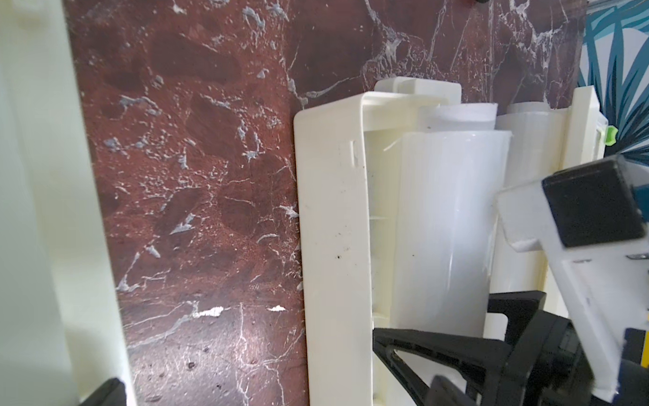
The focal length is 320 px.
pixel (287, 266) depth from viewpoint = 233 mm
excess range of pixel (616, 80) relative to pixel (202, 65) = 499 mm
pixel (195, 54) camera range = 174 mm
depth difference (pixel (299, 78) farther than pixel (444, 256)) = 32 mm
spatial distance pixel (299, 78) to pixel (72, 4) = 136 mm
point-to-point distance pixel (616, 80)–pixel (287, 266) = 749 mm
straight-line distance pixel (195, 54) to pixel (202, 65) = 6 mm
depth of pixel (72, 4) = 132 mm
